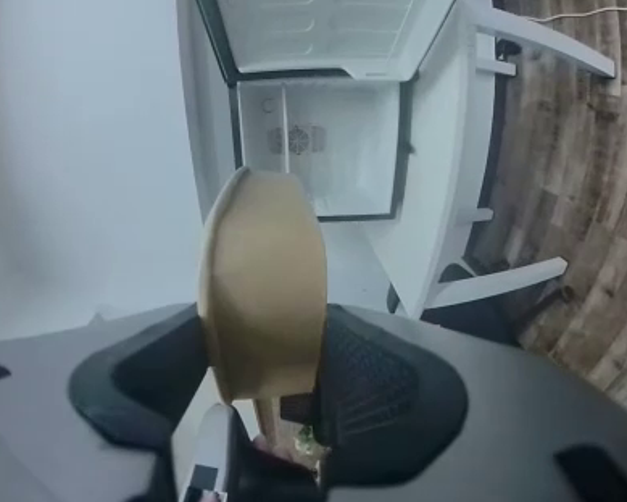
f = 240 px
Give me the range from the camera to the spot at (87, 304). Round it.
1.11 meters
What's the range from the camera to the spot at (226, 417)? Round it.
0.20 meters
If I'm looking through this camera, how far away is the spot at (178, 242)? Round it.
1.03 meters
